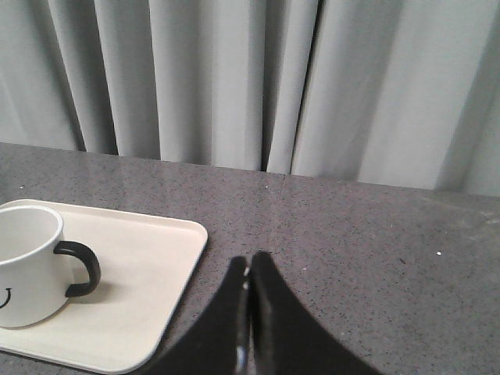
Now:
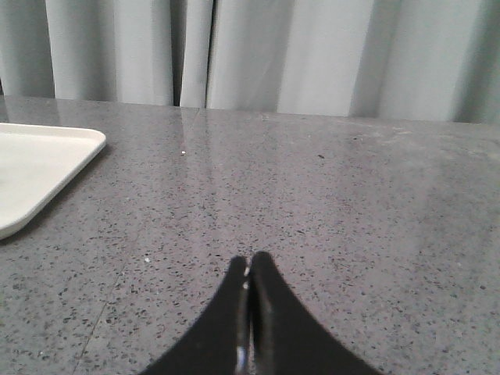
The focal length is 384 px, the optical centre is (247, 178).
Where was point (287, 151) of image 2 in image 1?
[368, 248]
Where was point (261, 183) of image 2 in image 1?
[341, 299]
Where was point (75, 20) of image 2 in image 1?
[180, 95]
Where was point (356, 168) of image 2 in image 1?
[436, 281]
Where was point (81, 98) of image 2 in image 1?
[182, 158]
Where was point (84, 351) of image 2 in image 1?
out of view
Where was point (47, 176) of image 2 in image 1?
[162, 279]
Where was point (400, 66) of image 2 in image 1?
[495, 143]
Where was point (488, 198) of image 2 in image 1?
out of view
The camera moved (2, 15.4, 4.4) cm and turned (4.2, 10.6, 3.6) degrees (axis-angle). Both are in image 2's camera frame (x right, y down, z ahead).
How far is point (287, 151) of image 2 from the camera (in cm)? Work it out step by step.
In image 1: (368, 248)
Lens distortion: small
Corrected for the turn = (368, 248) rotated by (-4.2, -10.6, -3.6) degrees = (299, 269)
Shift in y = 269 - 151 = 118 px
Pixels from centre = 269 - 178 = 91 px
Depth = (focal length * move down - pixels from centre * move ahead) / shift = (384 * 15.4 - 91 * 4.4) / 118 = (5913.6 - 400.4) / 118 = 5513.2 / 118 = 46.7 cm
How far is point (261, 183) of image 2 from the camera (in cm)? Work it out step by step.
In image 1: (341, 299)
Lens distortion: small
Corrected for the turn = (341, 299) rotated by (-4.2, -10.6, -3.6) degrees = (278, 323)
Shift in y = 323 - 183 = 140 px
Pixels from centre = 323 - 178 = 145 px
Depth = (focal length * move down - pixels from centre * move ahead) / shift = (384 * 15.4 - 145 * 4.4) / 140 = (5913.6 - 638) / 140 = 5275.6 / 140 = 37.7 cm
